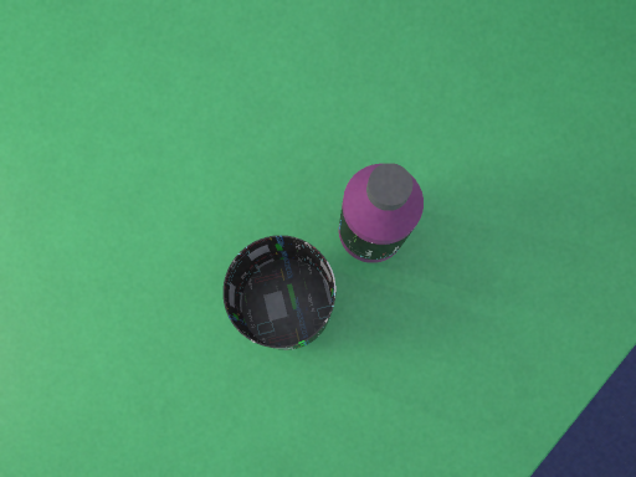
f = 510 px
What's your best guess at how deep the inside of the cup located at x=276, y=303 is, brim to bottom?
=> About 0.083 m.
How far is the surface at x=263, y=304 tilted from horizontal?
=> About 0 degrees.
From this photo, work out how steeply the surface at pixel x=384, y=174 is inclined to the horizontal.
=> About 0 degrees.
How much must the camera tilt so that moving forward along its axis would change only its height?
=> About 13 degrees.
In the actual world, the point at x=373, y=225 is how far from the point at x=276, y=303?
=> About 0.130 m.
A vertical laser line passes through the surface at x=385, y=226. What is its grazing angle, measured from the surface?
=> About 34 degrees.
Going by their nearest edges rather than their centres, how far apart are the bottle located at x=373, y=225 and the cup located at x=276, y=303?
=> About 0.030 m.
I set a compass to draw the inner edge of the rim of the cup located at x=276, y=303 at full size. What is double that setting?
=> About 0.079 m.
